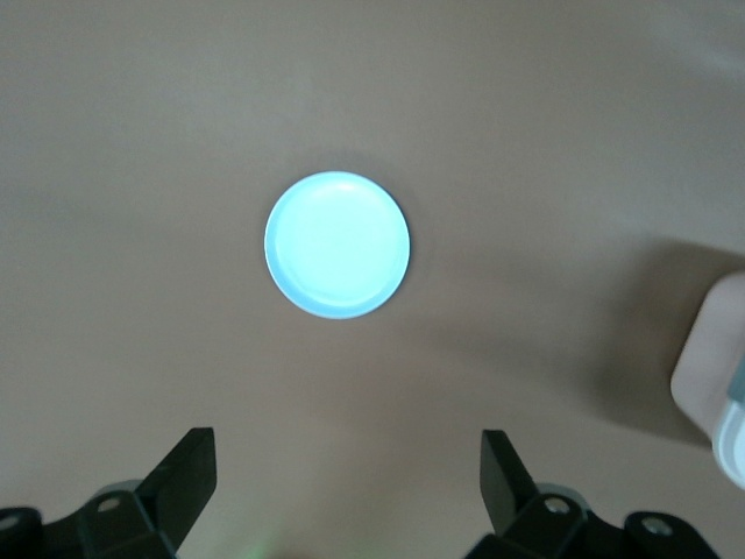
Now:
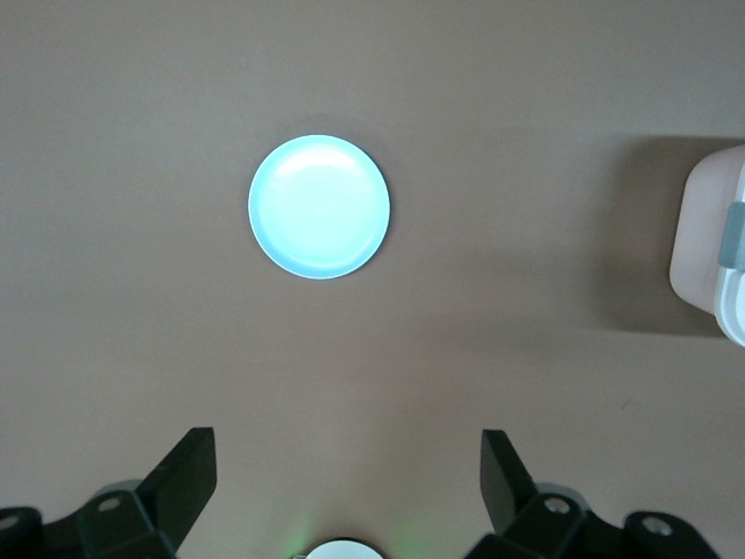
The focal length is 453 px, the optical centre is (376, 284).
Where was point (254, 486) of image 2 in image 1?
[217, 501]
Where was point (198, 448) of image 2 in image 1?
on the gripper
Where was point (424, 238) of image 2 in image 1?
[436, 295]
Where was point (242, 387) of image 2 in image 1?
[224, 404]
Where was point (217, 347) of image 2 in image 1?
[206, 360]
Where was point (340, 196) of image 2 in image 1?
[361, 237]
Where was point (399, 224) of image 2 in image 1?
[415, 276]
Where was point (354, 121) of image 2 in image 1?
[389, 166]
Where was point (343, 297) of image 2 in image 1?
[344, 337]
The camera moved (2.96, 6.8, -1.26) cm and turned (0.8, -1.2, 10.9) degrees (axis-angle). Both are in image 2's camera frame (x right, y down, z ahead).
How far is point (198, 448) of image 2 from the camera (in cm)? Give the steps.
Match in image 1: it moves with the camera, so can't triangulate
Depth ≈ 13.6 cm
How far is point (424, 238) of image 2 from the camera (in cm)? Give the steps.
Match in image 1: (436, 295)
Lens distortion: small
With the camera's turn undone = (436, 295) rotated by (-0.8, 1.2, -10.9) degrees = (447, 289)
Shift in y = 289 − 238 = 51 px
Pixels from centre = 289 − 284 = 5 px
Depth = (focal length × move down − pixels from centre × move ahead) ÷ shift = (453 × 6.8 − 5 × (-1.26)) ÷ 51 = (3080.4 − (-6.3)) ÷ 51 = 3086.7 ÷ 51 = 60.5 cm
